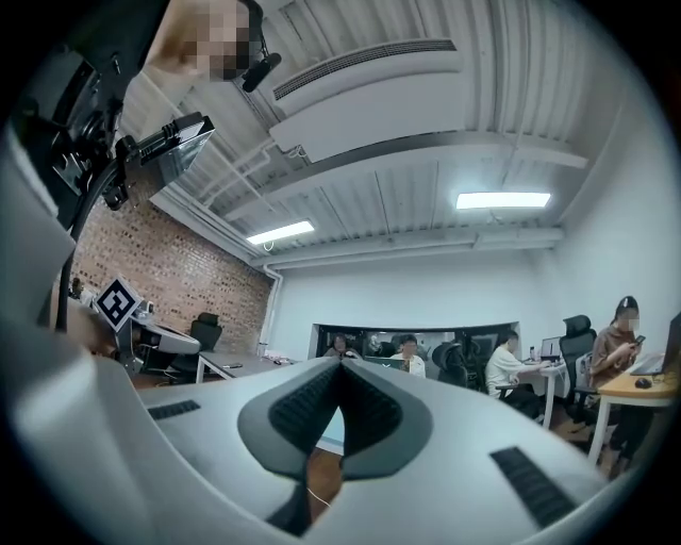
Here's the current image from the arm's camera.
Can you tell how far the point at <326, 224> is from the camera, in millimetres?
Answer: 2523 mm.
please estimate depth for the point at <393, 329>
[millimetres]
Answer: 2318 mm.
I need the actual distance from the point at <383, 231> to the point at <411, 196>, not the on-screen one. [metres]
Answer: 0.801 m.
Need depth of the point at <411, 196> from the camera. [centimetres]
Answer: 186.4 cm.
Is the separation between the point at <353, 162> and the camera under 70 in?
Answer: Yep.
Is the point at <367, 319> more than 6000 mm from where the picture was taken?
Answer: Nope.
